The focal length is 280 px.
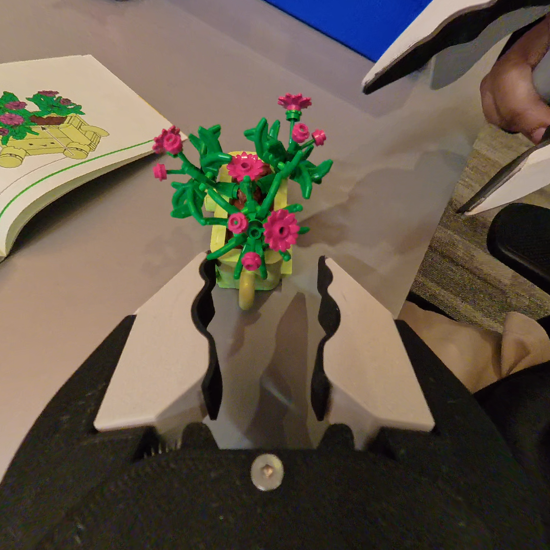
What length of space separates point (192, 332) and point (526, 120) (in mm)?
224

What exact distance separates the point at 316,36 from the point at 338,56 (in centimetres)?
3.0

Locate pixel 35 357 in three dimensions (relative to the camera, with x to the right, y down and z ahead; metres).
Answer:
(-0.120, 0.041, 0.135)

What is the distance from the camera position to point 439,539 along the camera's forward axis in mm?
41

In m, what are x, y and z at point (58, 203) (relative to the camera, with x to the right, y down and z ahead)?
(-0.130, -0.042, 0.165)

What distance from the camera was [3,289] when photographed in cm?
14.3

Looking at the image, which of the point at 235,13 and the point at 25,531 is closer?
the point at 25,531

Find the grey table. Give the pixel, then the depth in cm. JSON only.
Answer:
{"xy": [50, 311], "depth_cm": 14.3}

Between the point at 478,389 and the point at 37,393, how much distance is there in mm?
291

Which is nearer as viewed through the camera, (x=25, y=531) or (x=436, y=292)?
(x=25, y=531)

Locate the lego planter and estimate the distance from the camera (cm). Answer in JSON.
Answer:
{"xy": [249, 212], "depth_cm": 11.8}

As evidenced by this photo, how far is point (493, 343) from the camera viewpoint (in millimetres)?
250

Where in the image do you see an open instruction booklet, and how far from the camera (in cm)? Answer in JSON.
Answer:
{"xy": [32, 141], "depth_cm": 15.5}

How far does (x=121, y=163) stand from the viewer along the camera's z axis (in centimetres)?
16.8

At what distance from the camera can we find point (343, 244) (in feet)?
0.623

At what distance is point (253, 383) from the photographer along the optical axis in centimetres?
14.8

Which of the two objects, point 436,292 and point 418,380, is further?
point 436,292

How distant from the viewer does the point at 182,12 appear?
24.5 cm

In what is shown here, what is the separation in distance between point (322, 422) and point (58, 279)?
165 millimetres

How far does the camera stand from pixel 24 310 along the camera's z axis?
14.1 cm
